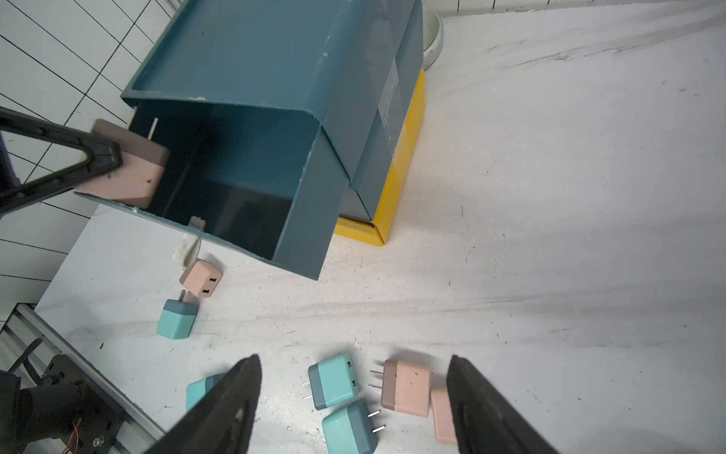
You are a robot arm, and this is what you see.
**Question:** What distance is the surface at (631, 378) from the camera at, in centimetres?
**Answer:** about 22.7 cm

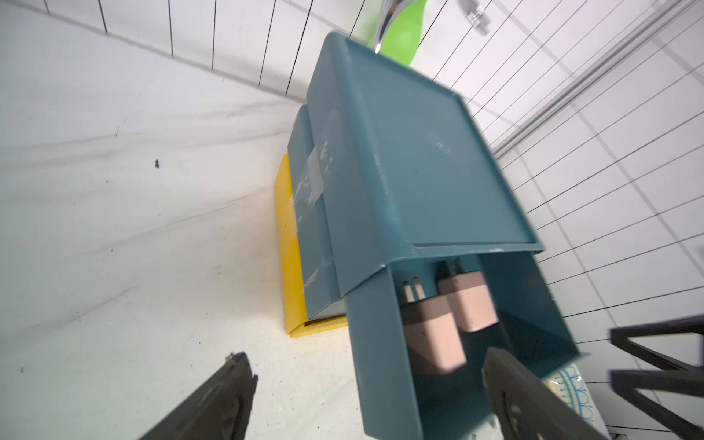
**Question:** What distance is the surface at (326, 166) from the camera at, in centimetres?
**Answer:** about 20.4 cm

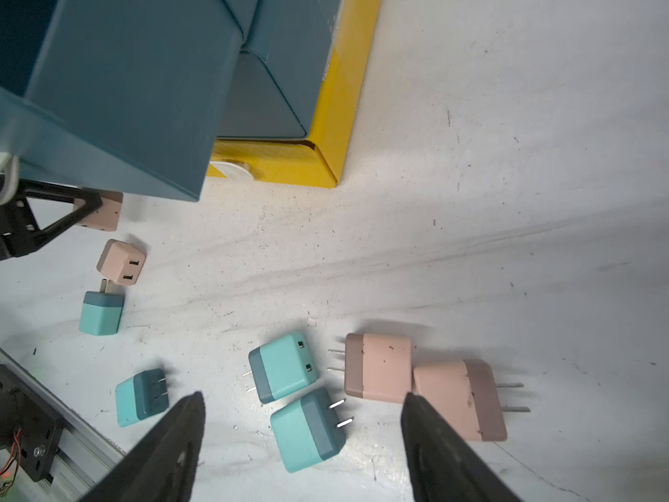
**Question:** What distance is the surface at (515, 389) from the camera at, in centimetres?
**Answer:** about 20.0 cm

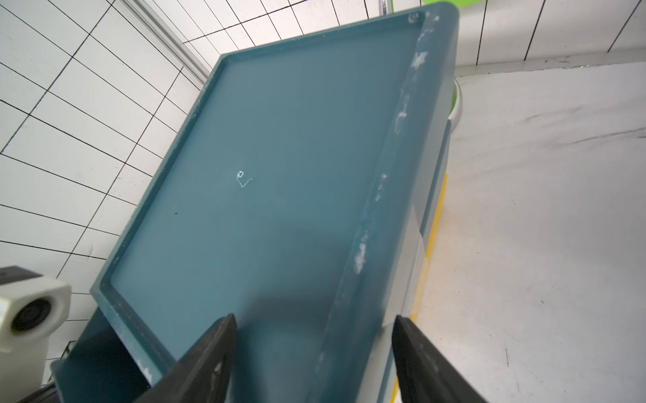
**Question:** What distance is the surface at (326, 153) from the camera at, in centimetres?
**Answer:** about 11.0 cm

